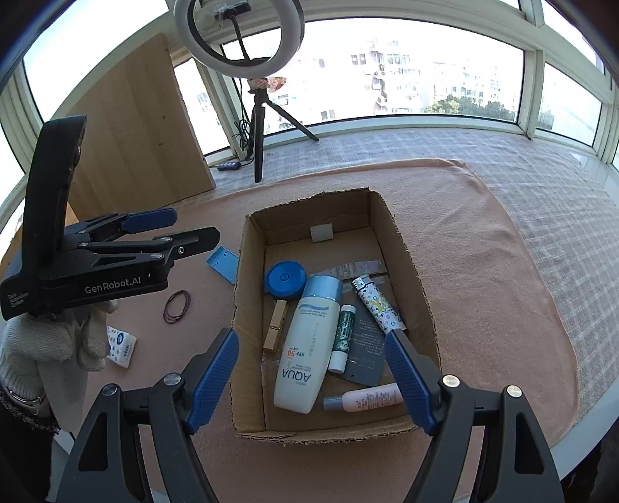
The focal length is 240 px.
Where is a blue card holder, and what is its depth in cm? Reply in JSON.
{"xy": [223, 264], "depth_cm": 34.0}
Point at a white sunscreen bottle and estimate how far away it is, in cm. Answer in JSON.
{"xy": [306, 348], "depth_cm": 21.2}
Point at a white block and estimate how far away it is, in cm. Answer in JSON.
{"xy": [322, 232], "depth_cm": 31.5}
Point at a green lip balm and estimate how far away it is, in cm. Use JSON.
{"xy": [342, 337], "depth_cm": 22.3}
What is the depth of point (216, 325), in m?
0.287
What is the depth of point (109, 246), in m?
0.105
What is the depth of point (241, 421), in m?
0.166
